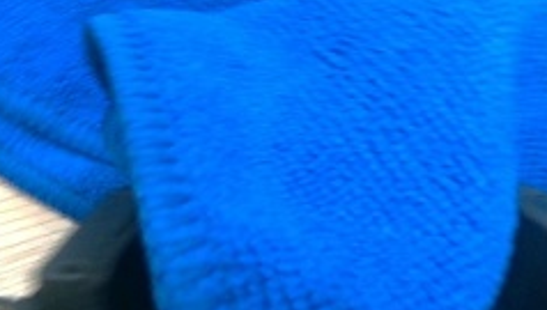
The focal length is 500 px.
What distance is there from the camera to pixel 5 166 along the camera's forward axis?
3.81 inches

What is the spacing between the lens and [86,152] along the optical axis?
0.317ft

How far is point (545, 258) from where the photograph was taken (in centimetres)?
7.7

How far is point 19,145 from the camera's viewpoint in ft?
0.32

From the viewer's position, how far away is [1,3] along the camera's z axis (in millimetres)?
113

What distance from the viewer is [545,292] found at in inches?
3.00

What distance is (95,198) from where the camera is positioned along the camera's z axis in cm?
9.2
